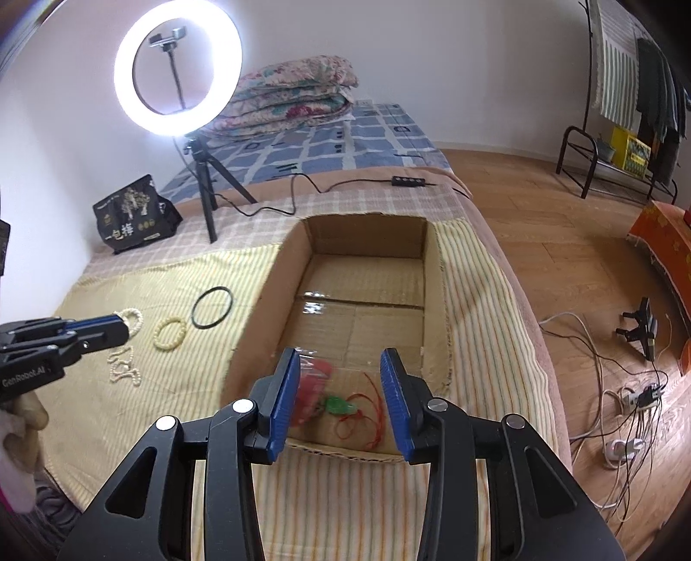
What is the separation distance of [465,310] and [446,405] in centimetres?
23.8

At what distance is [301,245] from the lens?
1.113 feet

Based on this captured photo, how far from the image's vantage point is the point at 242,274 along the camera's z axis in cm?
37.5

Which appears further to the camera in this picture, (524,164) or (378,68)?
(524,164)

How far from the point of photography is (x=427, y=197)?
0.452 meters

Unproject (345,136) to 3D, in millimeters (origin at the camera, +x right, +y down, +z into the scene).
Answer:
(17, -528, 829)

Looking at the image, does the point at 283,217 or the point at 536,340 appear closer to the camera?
the point at 536,340

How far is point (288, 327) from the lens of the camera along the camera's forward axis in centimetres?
29.7

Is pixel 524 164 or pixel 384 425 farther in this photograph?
pixel 524 164

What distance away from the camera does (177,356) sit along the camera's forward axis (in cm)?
29.0

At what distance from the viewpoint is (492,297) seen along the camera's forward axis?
285mm

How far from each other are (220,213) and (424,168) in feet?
1.553

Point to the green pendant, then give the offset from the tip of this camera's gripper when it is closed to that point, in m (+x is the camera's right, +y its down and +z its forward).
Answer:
[339, 406], offset (-0.002, 0.071, 0.094)

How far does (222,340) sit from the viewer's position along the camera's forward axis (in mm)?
299

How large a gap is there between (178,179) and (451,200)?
989 millimetres

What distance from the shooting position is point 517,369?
22.3cm

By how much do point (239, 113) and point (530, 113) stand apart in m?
1.754

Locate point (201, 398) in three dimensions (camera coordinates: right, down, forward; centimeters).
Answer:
(-15.6, 12.6, 25.1)
